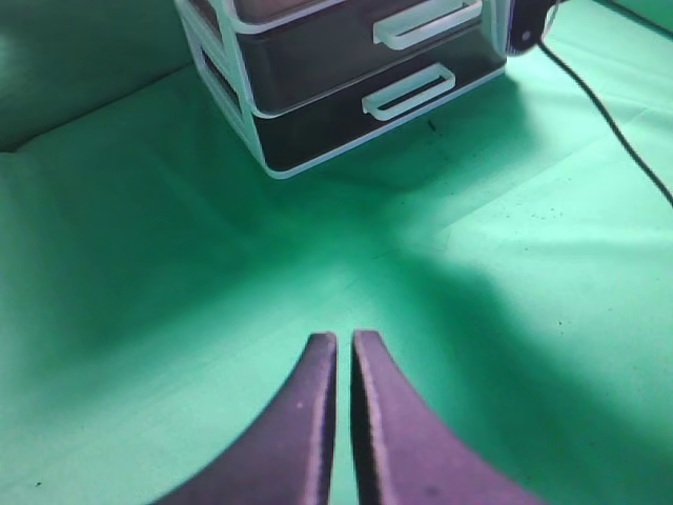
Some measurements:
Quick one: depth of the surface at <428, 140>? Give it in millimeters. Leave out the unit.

603

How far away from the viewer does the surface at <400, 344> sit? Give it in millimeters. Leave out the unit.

467

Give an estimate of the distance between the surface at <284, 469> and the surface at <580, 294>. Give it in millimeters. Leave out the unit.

480

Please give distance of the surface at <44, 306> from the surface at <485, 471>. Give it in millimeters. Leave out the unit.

530

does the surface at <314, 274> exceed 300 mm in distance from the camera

Yes.

